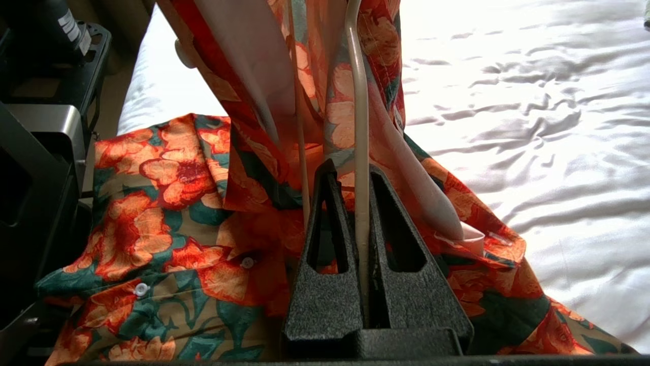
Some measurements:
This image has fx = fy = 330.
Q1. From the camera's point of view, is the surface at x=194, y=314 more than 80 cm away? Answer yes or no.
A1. No

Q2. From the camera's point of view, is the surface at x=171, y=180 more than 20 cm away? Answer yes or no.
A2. Yes

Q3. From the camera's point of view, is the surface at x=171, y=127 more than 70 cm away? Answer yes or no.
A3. No

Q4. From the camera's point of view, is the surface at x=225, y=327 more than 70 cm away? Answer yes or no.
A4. No

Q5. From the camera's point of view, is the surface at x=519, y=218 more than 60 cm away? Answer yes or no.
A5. No

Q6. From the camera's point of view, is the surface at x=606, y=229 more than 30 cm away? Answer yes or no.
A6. Yes

